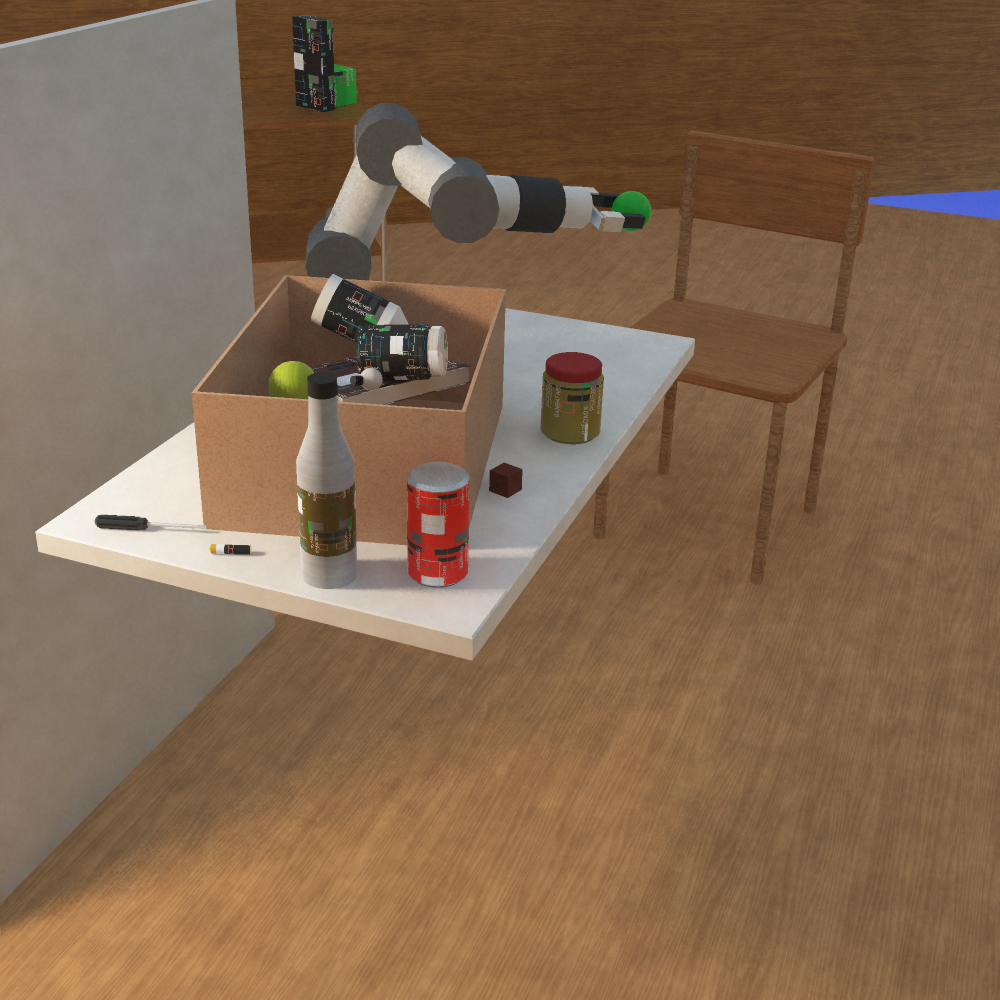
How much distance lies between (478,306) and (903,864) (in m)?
1.15

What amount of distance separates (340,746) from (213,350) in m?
0.73

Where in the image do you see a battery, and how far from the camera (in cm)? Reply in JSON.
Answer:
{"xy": [230, 549], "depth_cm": 148.5}

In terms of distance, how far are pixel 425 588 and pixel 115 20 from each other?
3.357 feet

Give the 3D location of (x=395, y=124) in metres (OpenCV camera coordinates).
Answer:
(-0.139, -0.498, 1.782)

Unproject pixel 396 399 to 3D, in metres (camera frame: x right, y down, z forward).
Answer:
(-0.126, -0.123, 1.637)

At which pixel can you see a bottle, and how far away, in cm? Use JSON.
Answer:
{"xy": [352, 309], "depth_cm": 171.5}

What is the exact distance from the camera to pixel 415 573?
1439 mm

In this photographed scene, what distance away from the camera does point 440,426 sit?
144.4 centimetres

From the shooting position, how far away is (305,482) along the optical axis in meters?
1.38

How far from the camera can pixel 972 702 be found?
2568mm

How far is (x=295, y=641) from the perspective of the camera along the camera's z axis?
2689mm

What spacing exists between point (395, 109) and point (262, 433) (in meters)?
0.59

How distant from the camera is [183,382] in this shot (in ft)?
7.35

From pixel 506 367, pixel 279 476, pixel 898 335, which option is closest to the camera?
pixel 279 476

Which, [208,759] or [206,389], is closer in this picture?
[206,389]

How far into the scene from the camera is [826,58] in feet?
17.71

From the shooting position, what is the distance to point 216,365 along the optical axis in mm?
1528

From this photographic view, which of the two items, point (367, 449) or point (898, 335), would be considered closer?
point (367, 449)
